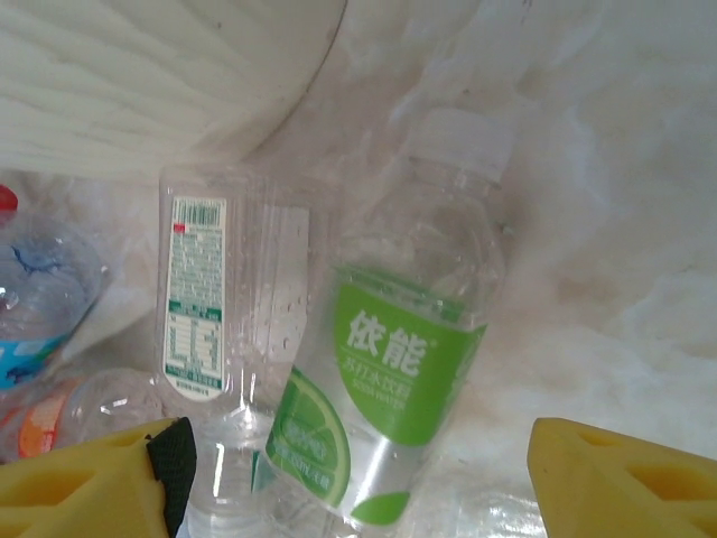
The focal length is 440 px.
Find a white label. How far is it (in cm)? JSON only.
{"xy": [197, 238], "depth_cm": 16.4}
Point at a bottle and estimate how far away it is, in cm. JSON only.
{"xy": [394, 331], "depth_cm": 13.7}
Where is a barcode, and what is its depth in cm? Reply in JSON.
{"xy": [199, 213], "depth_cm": 16.3}
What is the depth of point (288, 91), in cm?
20.3
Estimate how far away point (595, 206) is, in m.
0.16
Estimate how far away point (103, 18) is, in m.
0.12
